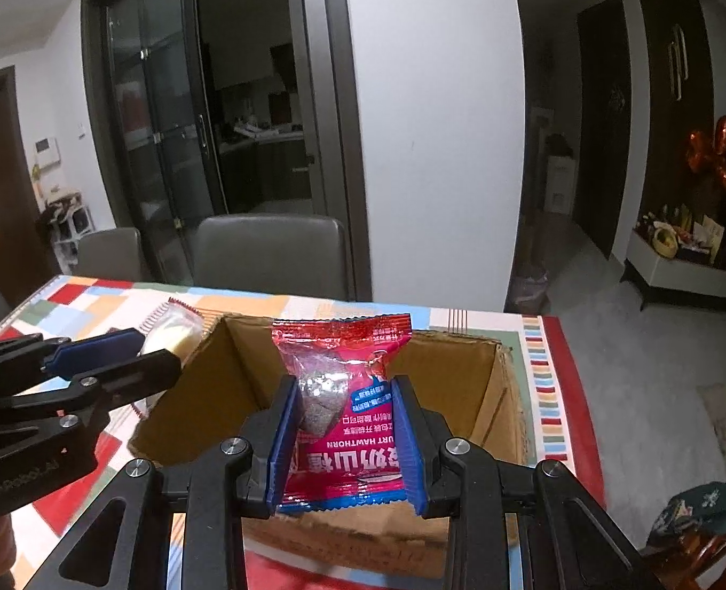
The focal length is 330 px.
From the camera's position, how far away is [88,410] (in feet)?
0.252

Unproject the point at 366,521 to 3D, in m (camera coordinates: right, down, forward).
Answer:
(0.006, 0.200, 0.242)

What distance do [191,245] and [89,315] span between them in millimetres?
1247

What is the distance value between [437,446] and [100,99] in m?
2.215

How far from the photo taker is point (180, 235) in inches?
66.18

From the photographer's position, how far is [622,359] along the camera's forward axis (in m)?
1.246

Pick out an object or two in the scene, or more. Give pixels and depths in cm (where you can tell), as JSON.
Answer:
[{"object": "box", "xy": [446, 392], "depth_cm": 25.8}, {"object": "floor", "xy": [632, 354]}, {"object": "pale packet", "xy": [174, 330], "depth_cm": 14.6}, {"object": "green cushion", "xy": [702, 503]}]

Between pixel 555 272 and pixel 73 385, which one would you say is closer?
pixel 73 385

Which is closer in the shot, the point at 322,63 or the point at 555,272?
the point at 322,63

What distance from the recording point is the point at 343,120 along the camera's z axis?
1.085 metres

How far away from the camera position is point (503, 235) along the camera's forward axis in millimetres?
1195

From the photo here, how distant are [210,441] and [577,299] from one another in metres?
2.033

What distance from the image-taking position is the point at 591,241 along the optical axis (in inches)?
93.23

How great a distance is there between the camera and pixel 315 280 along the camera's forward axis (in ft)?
1.997

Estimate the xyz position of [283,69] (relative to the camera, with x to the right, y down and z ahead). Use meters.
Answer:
(-0.802, -2.385, 2.812)

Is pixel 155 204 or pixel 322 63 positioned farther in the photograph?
pixel 155 204

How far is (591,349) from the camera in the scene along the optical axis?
1341 mm

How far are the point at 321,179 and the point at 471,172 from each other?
2.391 feet
